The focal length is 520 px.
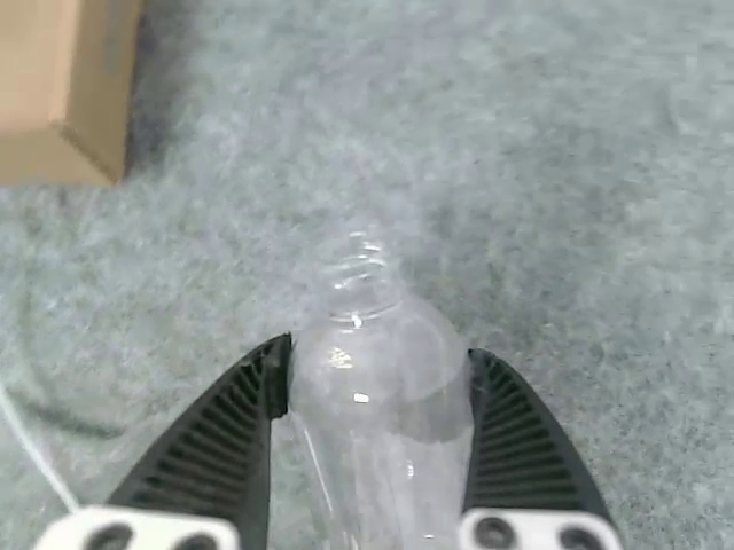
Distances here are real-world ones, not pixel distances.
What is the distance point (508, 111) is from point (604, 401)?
144 millimetres

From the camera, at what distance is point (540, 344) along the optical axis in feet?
0.773

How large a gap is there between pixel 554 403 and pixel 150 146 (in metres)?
0.214

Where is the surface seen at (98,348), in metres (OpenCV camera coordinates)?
(-0.115, 0.030, 0.214)

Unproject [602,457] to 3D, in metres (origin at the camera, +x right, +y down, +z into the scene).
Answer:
(0.100, 0.081, 0.230)

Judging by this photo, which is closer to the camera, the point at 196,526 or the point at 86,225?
the point at 196,526

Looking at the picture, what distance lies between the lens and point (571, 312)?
0.787 feet

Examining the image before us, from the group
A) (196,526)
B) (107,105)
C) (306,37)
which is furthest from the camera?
(306,37)

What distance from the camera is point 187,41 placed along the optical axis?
9.50 inches

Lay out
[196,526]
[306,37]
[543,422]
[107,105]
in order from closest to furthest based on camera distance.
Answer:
[196,526] → [543,422] → [107,105] → [306,37]

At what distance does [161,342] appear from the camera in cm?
21.7

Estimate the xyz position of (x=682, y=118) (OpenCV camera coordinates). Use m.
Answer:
(0.155, -0.080, 0.264)

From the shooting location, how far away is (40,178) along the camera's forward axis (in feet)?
0.700

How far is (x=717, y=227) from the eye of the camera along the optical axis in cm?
25.5

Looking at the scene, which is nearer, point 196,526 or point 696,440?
point 196,526

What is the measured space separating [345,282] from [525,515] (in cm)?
15.9

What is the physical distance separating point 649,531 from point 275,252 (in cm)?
20.5

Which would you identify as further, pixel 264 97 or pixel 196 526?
pixel 264 97

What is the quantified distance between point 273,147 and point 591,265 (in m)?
0.158

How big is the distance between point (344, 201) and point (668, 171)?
16.1cm

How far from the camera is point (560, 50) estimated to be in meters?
0.263

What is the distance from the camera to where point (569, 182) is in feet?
0.822

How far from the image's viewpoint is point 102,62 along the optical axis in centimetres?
19.2
